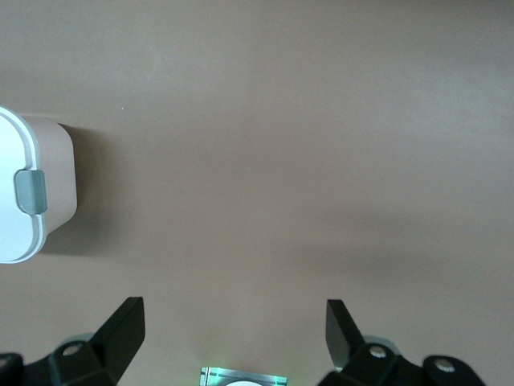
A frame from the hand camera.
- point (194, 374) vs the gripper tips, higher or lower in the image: lower
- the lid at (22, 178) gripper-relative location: 31.6 cm left, 5.0 cm up, 27.5 cm forward
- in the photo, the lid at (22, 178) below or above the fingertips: above
